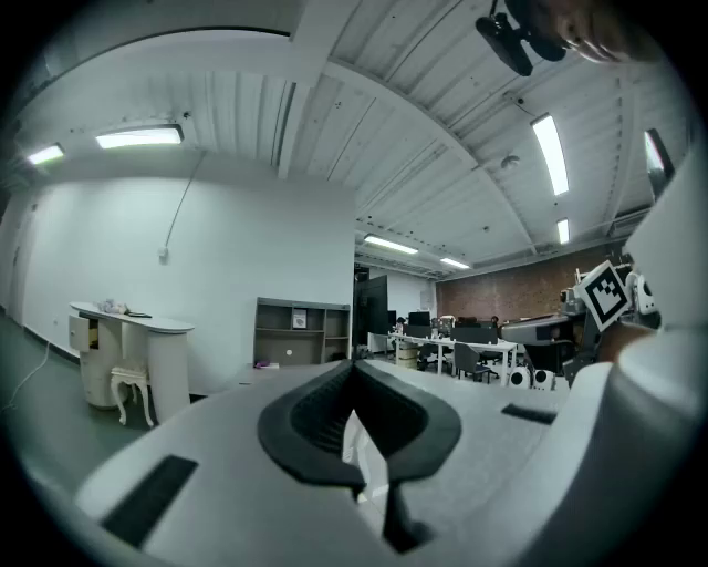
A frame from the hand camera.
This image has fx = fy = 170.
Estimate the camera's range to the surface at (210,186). About 1.31 metres.
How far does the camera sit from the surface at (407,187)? About 2.10 metres.
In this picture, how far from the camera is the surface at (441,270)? About 4.63 metres.
